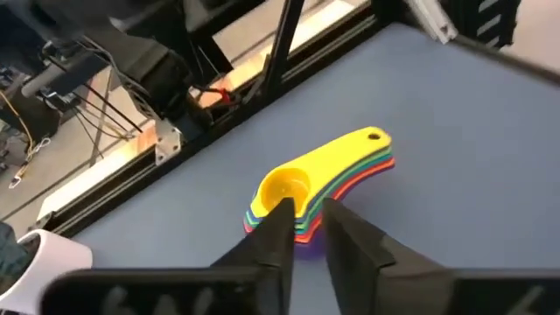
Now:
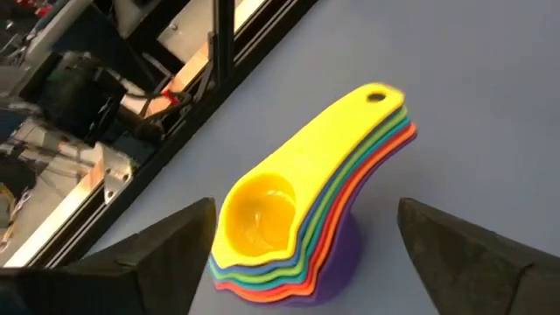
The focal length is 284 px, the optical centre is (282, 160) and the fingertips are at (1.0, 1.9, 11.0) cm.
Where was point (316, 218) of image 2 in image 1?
[320, 200]
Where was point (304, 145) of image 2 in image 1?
[321, 156]
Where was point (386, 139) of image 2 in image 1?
[374, 163]
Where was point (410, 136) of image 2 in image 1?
[390, 165]
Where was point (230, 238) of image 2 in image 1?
[264, 200]
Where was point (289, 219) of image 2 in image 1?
[303, 197]
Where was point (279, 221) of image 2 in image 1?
[296, 197]
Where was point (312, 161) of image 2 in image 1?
[325, 167]
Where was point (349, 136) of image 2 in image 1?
[351, 156]
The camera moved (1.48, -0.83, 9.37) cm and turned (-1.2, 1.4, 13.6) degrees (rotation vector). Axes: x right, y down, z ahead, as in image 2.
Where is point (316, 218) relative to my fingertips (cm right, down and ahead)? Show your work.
In image 1: (320, 200)
Lens distortion: small
Corrected for the turn = (320, 200) rotated by (1.2, -1.4, -13.6) degrees = (321, 185)
Parallax in y = 185 - 218 = -33 px
Pixels from centre = 185 - 160 = 25 px
Depth = (focal length · move down - pixels from centre · move ahead) / parallax = (284 · (-0.83) - 25 · 9.37) / (-33) = (-235.72 - 234.25) / (-33) = -469.97 / (-33) = 14.2 cm
Right of the camera = (x - centre x) · depth / focal length = (316 - 282) · 14.2 / 284 = 1.7 cm
Down from the camera = (y - centre y) · depth / focal length = (218 - 160) · 14.2 / 284 = 2.9 cm
From the fingertips = (right, down, depth) - fingertips = (1.7, 2.9, 14.2) - (1.0, 1.9, 11.0) = (0.7, 1.0, 3.2) cm
Would closing now pinch that exact spot? no
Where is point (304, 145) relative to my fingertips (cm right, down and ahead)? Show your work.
In image 1: (321, 156)
Lens distortion: small
Corrected for the turn = (321, 156) rotated by (1.2, -1.4, -13.6) degrees = (311, 142)
Parallax in x = 311 - 304 = 7 px, too small to triangulate
Estimated depth ≈ 16.2 cm
Right of the camera = (x - centre x) · depth / focal length = (304 - 282) · 16.2 / 284 = 1.3 cm
Down from the camera = (y - centre y) · depth / focal length = (145 - 160) · 16.2 / 284 = -0.9 cm
From the fingertips = (right, down, depth) - fingertips = (1.3, -0.9, 16.2) - (1.0, 1.9, 11.0) = (0.3, -2.8, 5.2) cm
Would closing now pinch that exact spot? no
